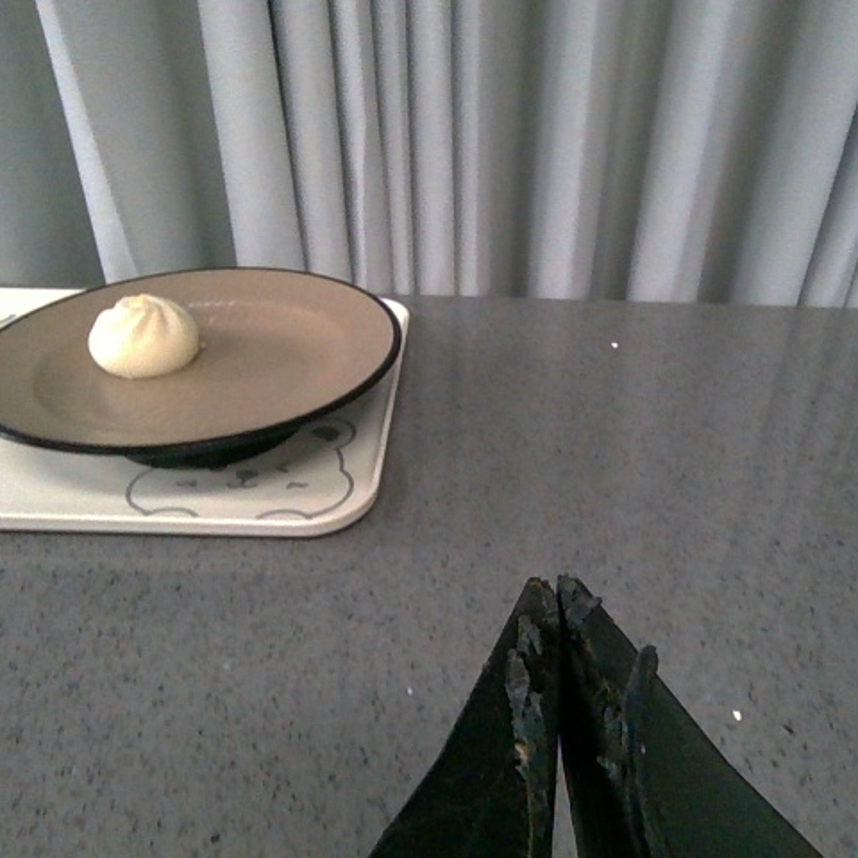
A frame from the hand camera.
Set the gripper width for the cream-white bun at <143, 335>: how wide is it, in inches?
2.4
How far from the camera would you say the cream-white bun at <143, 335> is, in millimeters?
400
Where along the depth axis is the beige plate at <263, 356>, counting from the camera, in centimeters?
44.6
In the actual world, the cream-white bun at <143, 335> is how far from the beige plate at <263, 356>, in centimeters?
7.2
